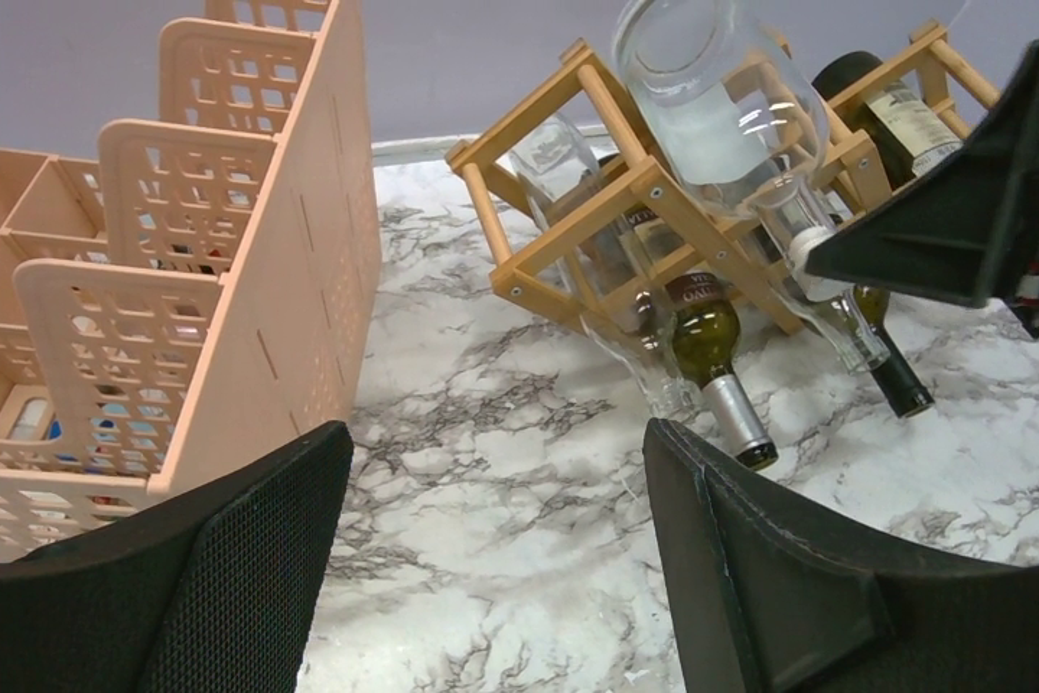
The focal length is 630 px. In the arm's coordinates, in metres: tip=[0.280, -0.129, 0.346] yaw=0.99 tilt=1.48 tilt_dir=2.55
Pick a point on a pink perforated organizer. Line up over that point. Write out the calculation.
Pink perforated organizer: at (140, 338)
Going straight down, the gripper lands at: (445, 659)
Offset right in the image: about -0.146 m
Offset up in the image: about 0.090 m
Image right, in the arm's axes = (cos(yaw), sin(yaw)) = (cos(0.99), sin(0.99)) = (0.549, 0.836)
Image up, in the arm's axes = (-sin(yaw), cos(yaw)) = (-0.836, 0.549)
Move = offset right * image right + offset up * image up = -0.146 * (0.549, 0.836) + 0.090 * (-0.836, 0.549) = (-0.155, -0.073) m
Target = tip + move = (0.280, -0.129) + (-0.155, -0.073) = (0.125, -0.202) m
Length of the move = sqrt((-0.155)^2 + (-0.073)^2) = 0.171 m
Lined up already (within 0.02 m)? 0.171 >= 0.02, so no
